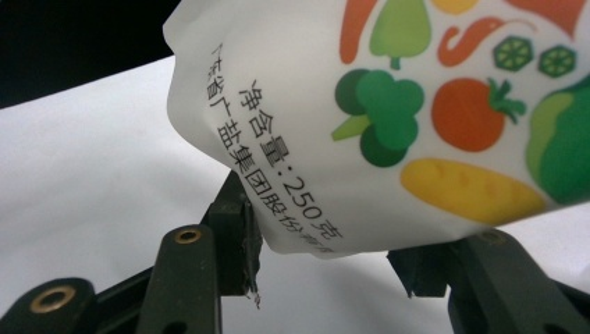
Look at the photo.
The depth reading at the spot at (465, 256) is 6cm.
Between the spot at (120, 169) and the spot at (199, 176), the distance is 6cm.
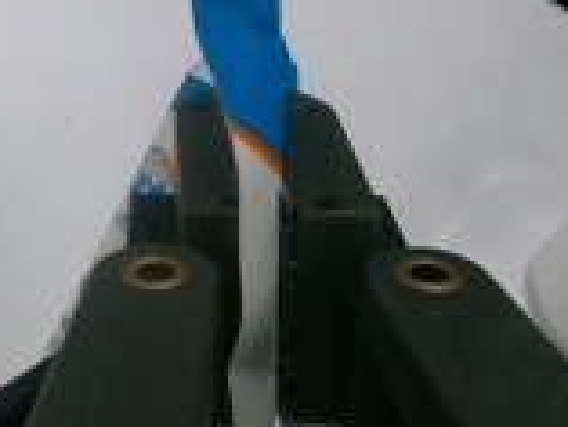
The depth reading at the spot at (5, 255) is 26cm.
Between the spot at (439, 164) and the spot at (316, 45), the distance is 9cm.
